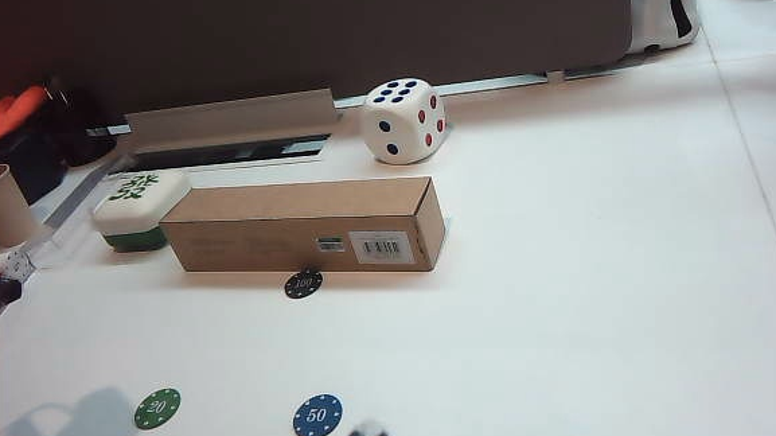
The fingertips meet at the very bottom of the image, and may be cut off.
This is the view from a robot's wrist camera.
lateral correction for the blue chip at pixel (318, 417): Left by 7.9 cm
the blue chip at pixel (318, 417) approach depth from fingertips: 24.9 cm
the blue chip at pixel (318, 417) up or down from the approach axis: Down
